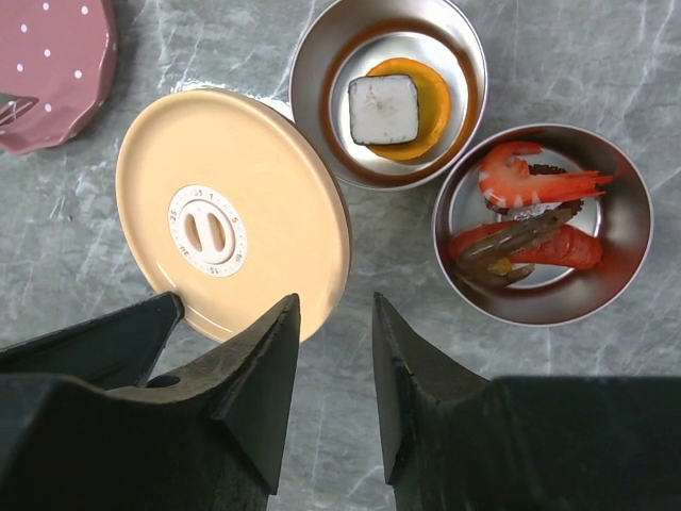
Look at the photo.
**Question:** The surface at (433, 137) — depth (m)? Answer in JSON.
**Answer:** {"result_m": 0.268}

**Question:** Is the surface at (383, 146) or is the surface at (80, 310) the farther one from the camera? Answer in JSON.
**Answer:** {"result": "surface at (80, 310)"}

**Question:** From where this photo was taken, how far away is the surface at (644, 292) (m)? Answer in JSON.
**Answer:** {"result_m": 0.283}

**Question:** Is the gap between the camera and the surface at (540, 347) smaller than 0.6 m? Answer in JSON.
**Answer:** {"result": true}

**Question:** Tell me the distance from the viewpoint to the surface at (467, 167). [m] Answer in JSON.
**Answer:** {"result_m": 0.269}

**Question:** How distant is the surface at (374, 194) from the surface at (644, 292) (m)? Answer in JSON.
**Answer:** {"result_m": 0.199}

